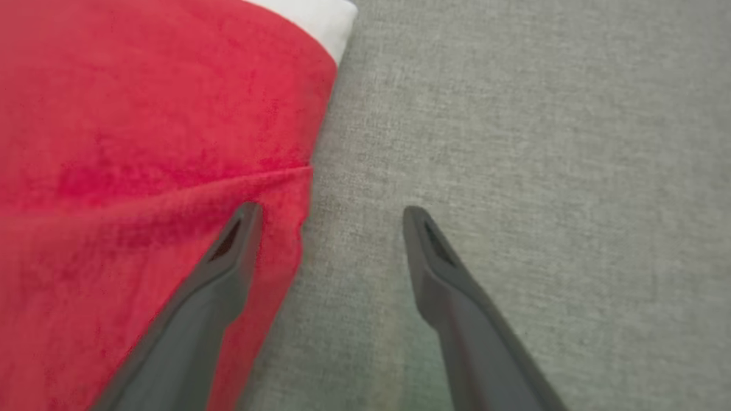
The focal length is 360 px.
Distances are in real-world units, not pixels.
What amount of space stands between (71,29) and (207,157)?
5.3cm

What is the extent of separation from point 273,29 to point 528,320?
118 millimetres

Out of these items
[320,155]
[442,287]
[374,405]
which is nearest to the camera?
[442,287]

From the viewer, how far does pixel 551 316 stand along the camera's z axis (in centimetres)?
11.2

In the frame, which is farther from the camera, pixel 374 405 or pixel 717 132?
pixel 717 132

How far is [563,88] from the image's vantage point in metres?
0.137

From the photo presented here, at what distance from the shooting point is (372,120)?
132 mm

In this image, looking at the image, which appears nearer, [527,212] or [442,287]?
[442,287]

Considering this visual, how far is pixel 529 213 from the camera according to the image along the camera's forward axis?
4.77 inches

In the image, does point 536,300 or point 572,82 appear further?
point 572,82

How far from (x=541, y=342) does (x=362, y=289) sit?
0.054 metres

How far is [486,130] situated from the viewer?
5.14 inches

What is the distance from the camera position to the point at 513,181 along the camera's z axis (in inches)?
4.91

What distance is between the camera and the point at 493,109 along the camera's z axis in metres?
0.134

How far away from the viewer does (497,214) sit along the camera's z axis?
0.397 feet

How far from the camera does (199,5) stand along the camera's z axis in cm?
9.9

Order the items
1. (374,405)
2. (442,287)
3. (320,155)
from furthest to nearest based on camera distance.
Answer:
(320,155), (374,405), (442,287)

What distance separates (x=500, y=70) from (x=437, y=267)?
0.091m

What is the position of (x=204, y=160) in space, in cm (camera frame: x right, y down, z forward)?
(-4.6, -1.3, 10.0)

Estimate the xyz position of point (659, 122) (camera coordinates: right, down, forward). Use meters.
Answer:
(0.103, -0.029, 0.133)

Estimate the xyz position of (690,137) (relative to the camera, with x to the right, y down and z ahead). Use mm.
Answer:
(113, -24, 131)

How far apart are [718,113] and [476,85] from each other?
0.284 ft

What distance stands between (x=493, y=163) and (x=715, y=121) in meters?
0.084
